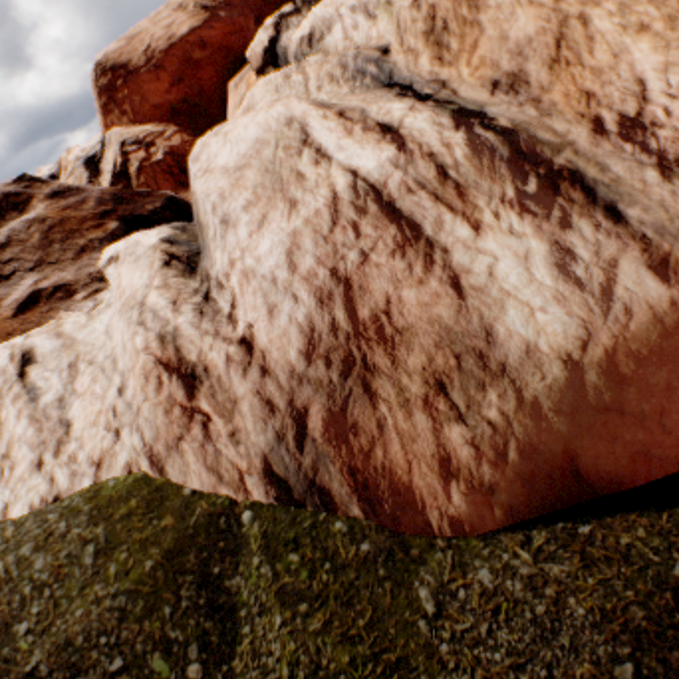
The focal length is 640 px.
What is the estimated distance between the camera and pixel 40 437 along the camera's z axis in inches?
171

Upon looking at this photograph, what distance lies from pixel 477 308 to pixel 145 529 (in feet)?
7.28

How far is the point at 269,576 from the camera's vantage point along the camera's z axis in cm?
329

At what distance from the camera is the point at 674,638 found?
277 centimetres

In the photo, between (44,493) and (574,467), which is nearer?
(574,467)

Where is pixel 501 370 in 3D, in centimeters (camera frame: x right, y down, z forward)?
(84, 15, 329)

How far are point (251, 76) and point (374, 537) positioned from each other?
114ft

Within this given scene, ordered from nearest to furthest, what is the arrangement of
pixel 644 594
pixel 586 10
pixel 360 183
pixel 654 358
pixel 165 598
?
pixel 644 594
pixel 654 358
pixel 165 598
pixel 360 183
pixel 586 10

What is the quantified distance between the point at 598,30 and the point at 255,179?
2.55 meters

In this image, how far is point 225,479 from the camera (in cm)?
365

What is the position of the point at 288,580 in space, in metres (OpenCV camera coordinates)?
(-0.25, 1.21, 3.25)

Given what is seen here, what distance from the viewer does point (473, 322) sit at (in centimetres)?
341

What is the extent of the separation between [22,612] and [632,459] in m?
3.28

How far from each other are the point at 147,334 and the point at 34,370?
135cm

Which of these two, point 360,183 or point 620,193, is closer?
point 620,193

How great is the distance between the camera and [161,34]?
138ft

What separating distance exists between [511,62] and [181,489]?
364 centimetres

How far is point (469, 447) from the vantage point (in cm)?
325

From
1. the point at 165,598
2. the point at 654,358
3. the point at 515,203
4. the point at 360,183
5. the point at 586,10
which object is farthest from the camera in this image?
the point at 586,10

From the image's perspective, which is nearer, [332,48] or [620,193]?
[620,193]

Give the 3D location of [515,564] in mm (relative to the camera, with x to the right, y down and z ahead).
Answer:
(840, 1069, 3068)

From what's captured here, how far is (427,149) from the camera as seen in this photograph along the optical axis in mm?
3933

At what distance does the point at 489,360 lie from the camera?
3.32 meters
